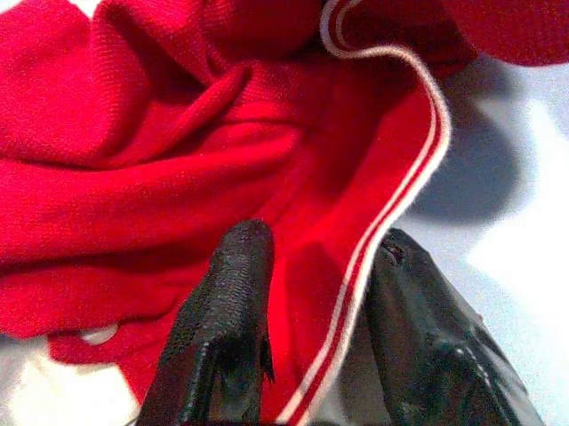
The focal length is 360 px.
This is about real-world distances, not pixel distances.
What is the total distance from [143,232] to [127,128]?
32 millimetres

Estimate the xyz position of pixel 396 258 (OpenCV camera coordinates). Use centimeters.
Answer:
(2.2, 0.9, 7.2)

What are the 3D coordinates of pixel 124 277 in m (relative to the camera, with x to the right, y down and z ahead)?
(-0.052, 0.020, 0.116)

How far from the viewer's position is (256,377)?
0.07 m

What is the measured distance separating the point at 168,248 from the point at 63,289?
0.108ft

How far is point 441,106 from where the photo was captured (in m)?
0.08

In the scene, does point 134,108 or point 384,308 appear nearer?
point 384,308

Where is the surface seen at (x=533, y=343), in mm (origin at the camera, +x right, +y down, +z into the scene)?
(62, 32, 89)

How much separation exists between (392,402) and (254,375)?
2.7 centimetres

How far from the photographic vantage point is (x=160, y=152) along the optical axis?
11.0 cm

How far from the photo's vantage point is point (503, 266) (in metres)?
0.10

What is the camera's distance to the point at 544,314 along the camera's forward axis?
0.09 m

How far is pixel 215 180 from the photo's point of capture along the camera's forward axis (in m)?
0.11

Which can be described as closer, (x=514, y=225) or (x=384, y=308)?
(x=384, y=308)

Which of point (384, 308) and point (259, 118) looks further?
point (259, 118)

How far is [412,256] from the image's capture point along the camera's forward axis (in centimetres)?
7.2

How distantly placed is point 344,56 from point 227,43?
33 millimetres

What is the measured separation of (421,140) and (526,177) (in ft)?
0.14

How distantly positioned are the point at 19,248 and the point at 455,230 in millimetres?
122

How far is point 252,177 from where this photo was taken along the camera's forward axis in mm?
116

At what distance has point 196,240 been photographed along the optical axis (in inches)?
4.55
